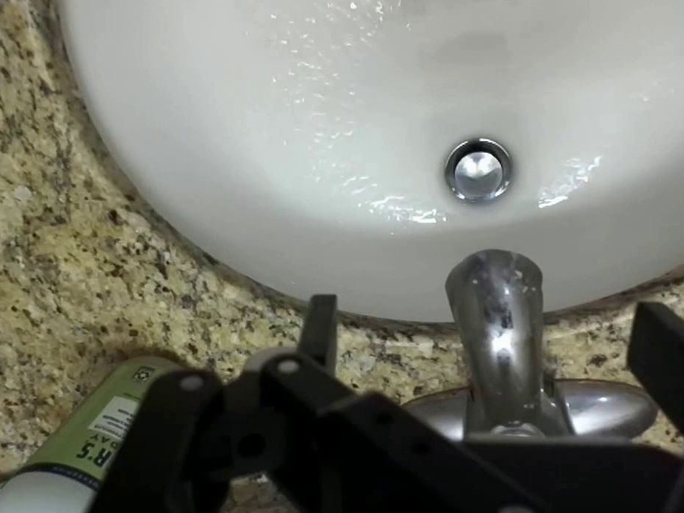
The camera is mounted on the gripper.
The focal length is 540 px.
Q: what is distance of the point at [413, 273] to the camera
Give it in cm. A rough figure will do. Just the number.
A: 33
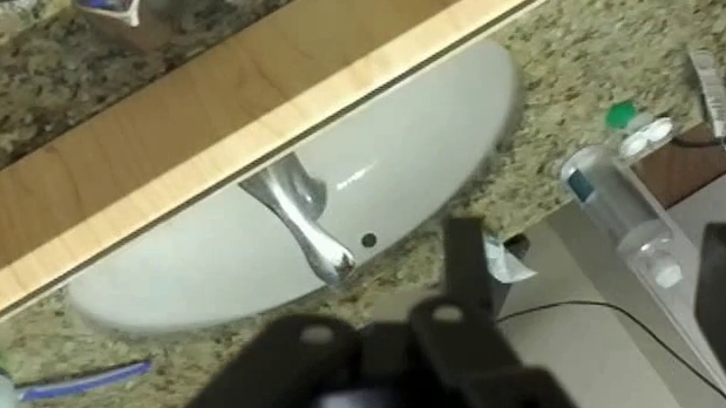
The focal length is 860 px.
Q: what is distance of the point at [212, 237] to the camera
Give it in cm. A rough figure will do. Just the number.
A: 65
